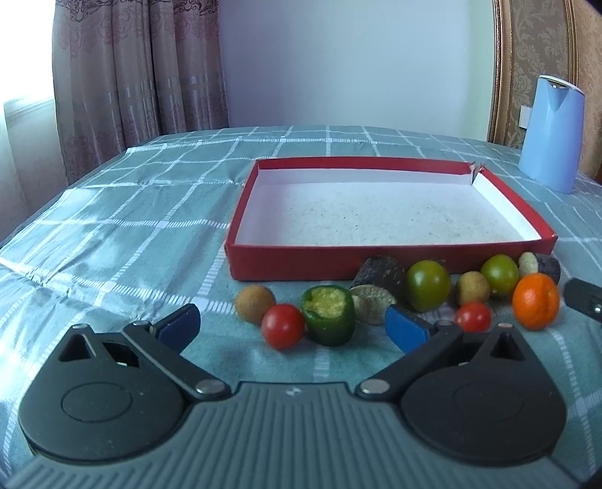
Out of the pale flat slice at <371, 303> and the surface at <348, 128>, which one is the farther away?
The surface at <348, 128> sits farther back.
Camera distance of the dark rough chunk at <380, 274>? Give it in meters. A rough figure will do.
0.17 m or so.
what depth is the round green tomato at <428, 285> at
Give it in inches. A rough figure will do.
7 in, roughly.
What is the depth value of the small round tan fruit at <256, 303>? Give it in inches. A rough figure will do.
Its depth is about 7 in.
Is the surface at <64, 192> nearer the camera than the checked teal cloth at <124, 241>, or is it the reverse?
Should be the checked teal cloth at <124, 241>.
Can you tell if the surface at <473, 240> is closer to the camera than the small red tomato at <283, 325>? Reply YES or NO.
NO
